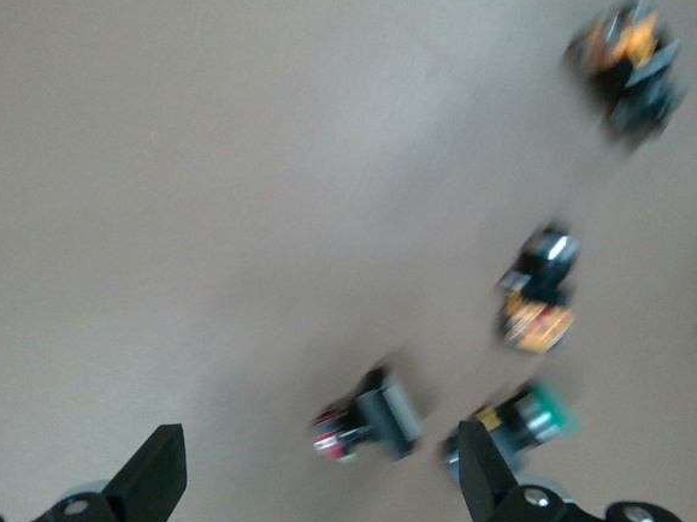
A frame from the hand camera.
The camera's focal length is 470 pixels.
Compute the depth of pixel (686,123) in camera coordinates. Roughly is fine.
292 millimetres

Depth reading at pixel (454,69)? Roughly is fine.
292 millimetres

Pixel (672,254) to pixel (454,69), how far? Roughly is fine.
187 millimetres

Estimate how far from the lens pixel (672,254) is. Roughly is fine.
301 millimetres

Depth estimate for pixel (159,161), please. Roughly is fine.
302 millimetres

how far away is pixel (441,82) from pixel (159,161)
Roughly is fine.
188 millimetres

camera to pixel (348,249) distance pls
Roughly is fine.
305 millimetres

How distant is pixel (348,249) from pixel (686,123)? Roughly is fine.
231 millimetres

